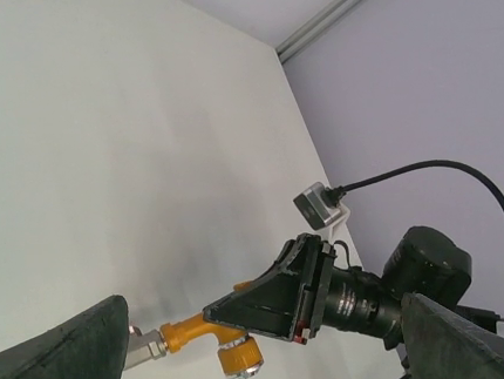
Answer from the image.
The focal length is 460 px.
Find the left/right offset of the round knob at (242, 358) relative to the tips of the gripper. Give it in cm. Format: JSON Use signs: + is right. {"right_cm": -2.4}
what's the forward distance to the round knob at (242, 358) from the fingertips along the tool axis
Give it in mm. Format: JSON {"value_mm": 105}
